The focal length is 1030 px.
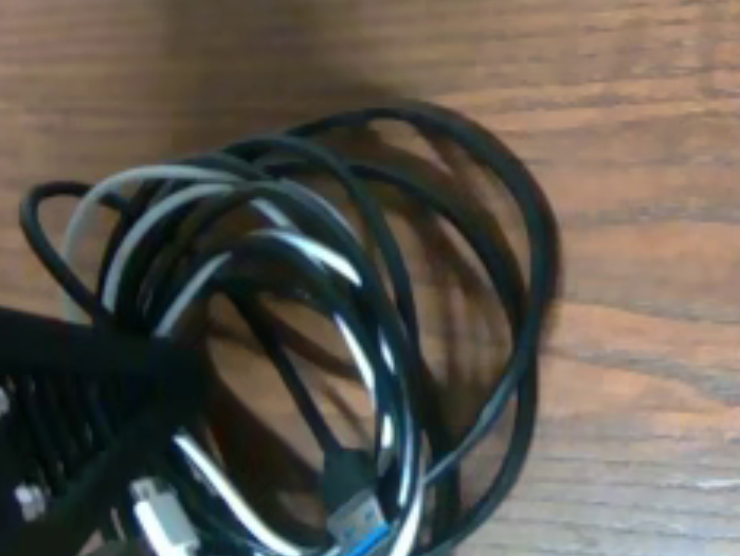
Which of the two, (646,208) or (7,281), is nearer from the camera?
(646,208)

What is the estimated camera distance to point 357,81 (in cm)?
30.8

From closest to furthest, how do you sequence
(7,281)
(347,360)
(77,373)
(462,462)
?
(77,373), (462,462), (347,360), (7,281)

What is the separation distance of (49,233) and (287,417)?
0.110 m

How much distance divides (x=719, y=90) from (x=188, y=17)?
17.4 cm

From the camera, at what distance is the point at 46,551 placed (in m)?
0.220

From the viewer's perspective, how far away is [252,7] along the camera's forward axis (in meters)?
0.331

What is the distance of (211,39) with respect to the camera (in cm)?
33.7

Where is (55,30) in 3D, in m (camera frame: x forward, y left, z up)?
(0.372, 0.100, 0.082)

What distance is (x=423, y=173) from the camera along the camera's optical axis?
293 mm

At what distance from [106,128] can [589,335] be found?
178mm

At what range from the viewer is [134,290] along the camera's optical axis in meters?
0.312

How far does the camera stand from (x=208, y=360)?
326 mm

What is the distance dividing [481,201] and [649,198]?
0.048 metres

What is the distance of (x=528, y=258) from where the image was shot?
27.4 cm

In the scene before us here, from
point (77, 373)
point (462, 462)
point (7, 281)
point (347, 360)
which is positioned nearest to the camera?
point (77, 373)

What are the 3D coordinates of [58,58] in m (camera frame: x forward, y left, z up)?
(0.370, 0.099, 0.072)

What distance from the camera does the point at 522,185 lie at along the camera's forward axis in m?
0.276

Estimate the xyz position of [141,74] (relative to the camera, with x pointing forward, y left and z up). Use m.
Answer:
(0.351, 0.070, 0.065)

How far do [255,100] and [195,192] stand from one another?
4.5cm

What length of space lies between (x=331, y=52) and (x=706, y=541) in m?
0.175

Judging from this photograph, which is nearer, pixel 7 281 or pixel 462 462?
pixel 462 462
